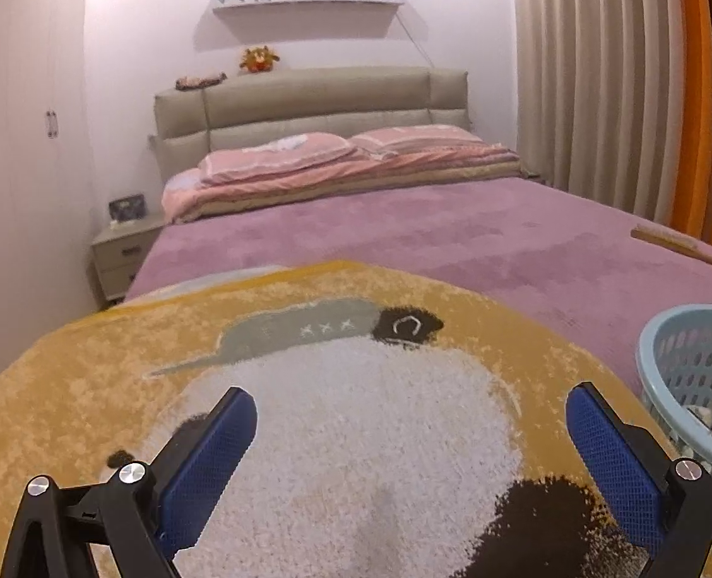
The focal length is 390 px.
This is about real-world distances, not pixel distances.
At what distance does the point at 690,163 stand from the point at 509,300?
4.879 feet

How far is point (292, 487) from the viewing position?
184 millimetres

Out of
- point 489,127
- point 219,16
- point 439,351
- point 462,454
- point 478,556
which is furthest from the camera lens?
point 489,127

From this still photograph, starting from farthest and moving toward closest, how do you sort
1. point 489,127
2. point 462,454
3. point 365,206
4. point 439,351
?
point 489,127 > point 365,206 > point 439,351 > point 462,454

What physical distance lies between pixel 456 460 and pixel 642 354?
20.4 centimetres

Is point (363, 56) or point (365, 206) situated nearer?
point (365, 206)

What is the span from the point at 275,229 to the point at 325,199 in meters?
0.385

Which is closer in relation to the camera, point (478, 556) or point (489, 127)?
point (478, 556)

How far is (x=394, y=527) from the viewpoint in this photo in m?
0.157

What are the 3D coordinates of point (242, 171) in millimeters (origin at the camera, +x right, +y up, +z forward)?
(-475, 471, 1501)

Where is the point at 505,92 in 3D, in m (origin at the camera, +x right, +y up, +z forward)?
(1.035, 1.428, 2.398)

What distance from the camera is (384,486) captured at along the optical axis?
0.590 feet

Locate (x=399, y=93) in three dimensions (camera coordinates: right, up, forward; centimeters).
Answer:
(23.0, 116.0, 209.1)

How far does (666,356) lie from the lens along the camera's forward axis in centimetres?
31.5

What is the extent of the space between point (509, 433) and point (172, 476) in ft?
0.598

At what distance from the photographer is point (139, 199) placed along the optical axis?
2027 mm

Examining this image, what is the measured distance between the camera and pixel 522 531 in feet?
0.466

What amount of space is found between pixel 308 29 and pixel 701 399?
8.006ft

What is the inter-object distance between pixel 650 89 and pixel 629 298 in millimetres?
1464

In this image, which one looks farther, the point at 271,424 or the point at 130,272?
the point at 130,272

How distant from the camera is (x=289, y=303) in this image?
35.2cm

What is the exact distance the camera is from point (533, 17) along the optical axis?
1916mm

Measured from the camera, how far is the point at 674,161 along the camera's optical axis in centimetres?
131.3
